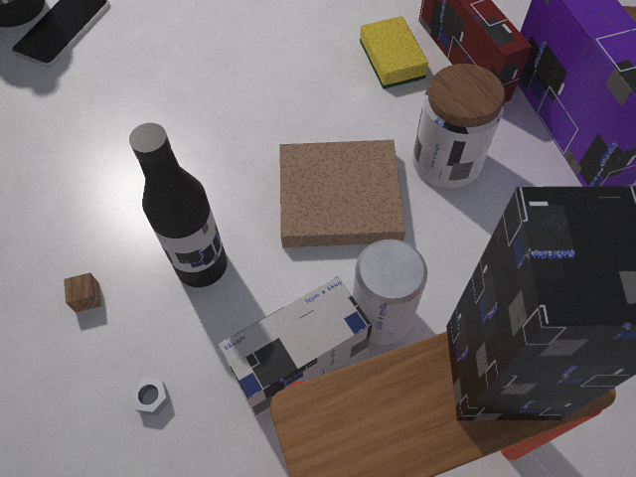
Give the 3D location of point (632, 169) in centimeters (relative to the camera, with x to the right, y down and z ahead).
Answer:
(36.1, -7.9, 68.4)

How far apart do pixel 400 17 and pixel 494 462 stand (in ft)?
1.92

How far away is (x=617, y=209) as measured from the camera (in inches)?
10.53

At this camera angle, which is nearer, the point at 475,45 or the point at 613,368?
the point at 613,368

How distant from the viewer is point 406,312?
557mm

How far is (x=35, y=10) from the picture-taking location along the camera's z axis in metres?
0.88

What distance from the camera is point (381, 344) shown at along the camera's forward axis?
62.7cm

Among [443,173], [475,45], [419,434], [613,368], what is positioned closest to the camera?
[613,368]

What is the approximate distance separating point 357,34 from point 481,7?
7.34 inches

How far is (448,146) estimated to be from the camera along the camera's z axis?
0.65m

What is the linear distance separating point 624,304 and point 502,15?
58.3 centimetres

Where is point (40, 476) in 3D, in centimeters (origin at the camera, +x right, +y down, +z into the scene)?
(-26.9, 23.0, 57.6)

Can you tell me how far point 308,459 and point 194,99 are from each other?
21.62 inches

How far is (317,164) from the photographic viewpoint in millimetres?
716

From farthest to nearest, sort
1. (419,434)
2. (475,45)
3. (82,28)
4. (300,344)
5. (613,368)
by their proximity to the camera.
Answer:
(82,28)
(475,45)
(300,344)
(419,434)
(613,368)

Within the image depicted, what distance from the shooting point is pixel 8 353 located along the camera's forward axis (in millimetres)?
636

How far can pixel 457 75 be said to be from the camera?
64.3cm

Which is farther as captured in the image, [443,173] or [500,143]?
[500,143]

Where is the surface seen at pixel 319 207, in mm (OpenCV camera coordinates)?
(2, -36, 687)

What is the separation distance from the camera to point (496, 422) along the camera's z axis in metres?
0.40

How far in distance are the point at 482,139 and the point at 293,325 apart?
287 mm

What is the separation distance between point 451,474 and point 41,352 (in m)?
0.44

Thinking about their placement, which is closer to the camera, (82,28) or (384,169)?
(384,169)
